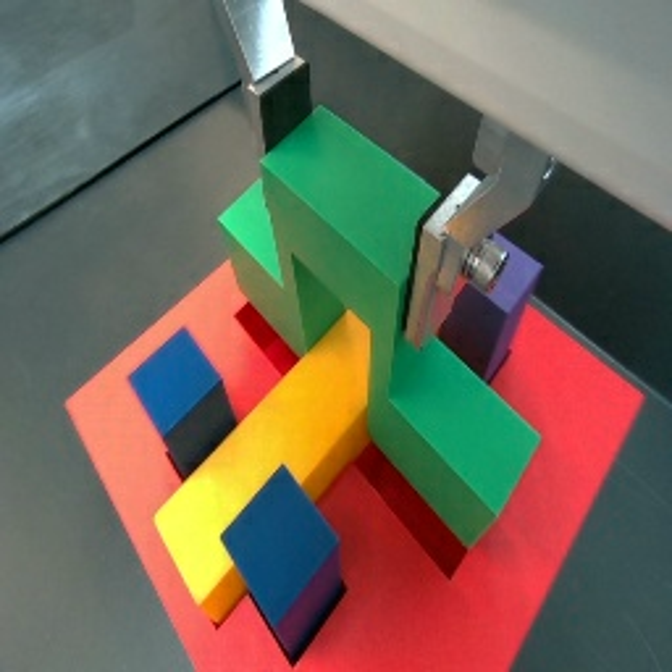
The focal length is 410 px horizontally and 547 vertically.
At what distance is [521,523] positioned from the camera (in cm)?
19.3

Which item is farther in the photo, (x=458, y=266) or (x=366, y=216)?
(x=366, y=216)

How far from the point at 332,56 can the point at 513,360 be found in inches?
11.32

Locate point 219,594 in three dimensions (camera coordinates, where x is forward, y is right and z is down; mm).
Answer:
(168, -45, 80)

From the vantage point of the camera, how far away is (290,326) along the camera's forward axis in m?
0.213

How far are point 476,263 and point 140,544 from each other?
0.180 meters

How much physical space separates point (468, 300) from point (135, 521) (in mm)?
181

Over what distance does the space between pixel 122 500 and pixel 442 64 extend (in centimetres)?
20.7

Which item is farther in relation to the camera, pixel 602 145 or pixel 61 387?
pixel 61 387

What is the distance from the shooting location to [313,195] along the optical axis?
0.138m

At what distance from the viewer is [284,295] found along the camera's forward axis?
0.195 m

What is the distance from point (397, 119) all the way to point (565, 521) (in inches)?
10.92

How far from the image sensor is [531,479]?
7.96 inches

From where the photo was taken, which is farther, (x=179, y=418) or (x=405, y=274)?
(x=179, y=418)

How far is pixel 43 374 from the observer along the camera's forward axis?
306mm

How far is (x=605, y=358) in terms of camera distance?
292mm

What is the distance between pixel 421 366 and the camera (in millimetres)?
171

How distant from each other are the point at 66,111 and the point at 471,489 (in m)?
0.441

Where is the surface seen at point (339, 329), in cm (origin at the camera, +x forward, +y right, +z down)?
(21.4, 0.6, -0.2)

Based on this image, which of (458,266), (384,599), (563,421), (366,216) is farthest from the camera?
(563,421)

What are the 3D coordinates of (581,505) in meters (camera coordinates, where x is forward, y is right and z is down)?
(0.195, 0.121, 0.061)

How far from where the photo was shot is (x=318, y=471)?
0.614 ft

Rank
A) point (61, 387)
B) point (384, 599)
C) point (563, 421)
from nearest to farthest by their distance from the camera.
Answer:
point (384, 599), point (563, 421), point (61, 387)
